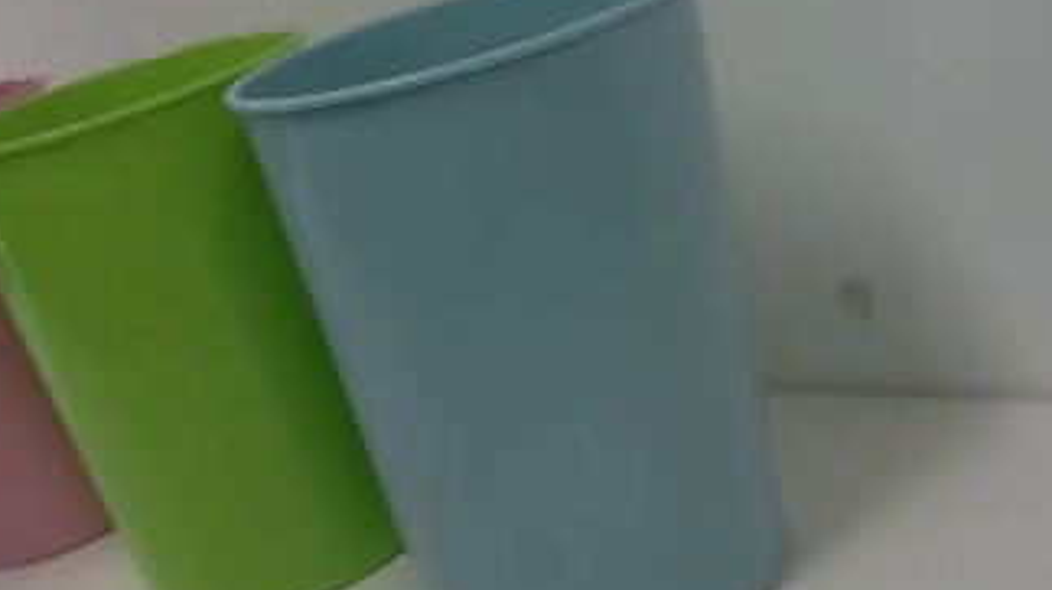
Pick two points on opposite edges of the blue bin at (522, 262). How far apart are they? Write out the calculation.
Real size ~ 13.8 cm
Opposite edges: (348, 393), (734, 272)
Size in the image = sqrt((734 - 348)**2 + (393 - 272)**2) = 405 px
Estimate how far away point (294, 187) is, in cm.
40.1
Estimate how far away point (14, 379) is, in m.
0.607
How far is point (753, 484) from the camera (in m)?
0.465
